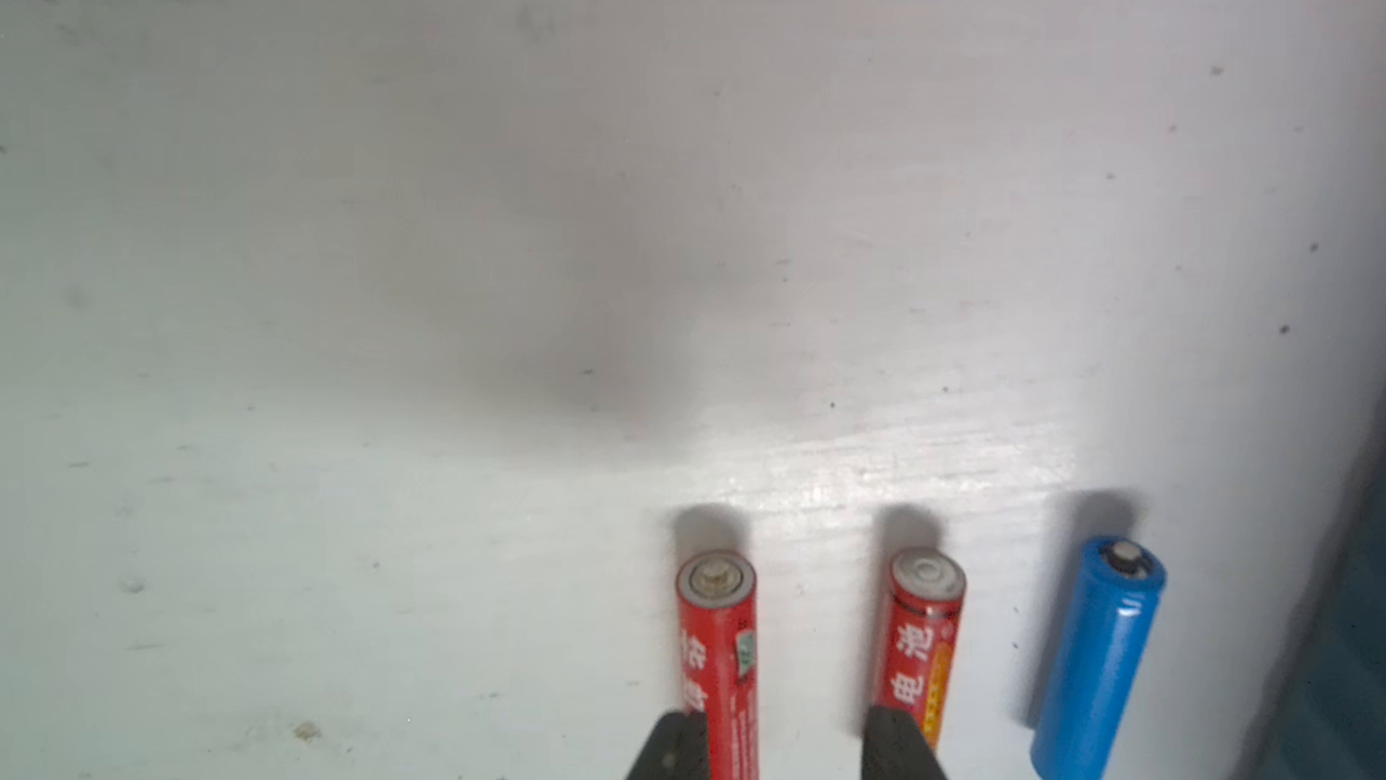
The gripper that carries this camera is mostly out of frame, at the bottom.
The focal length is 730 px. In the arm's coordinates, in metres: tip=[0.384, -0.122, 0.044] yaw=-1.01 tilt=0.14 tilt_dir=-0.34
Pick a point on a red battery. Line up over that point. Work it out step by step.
Red battery: at (718, 683)
Spot straight below the gripper: (773, 565)
Offset right in the picture ≈ -0.010 m
Offset up in the picture ≈ -0.010 m
Picture right, in the arm's axes = (cos(yaw), sin(yaw)) = (cos(-1.01), sin(-1.01)) = (0.532, -0.847)
Picture up, in the arm's axes = (-sin(yaw), cos(yaw)) = (0.847, 0.532)
Move = offset right * picture right + offset up * picture up = -0.010 * (0.532, -0.847) + (-0.010) * (0.847, 0.532) = (-0.014, 0.003) m
Target = tip + move = (0.384, -0.122) + (-0.014, 0.003) = (0.370, -0.119) m
Length of the move = sqrt((-0.014)^2 + 0.003^2) = 0.014 m
Lined up before the move (within 0.02 m)? 0.014 < 0.02, so yes
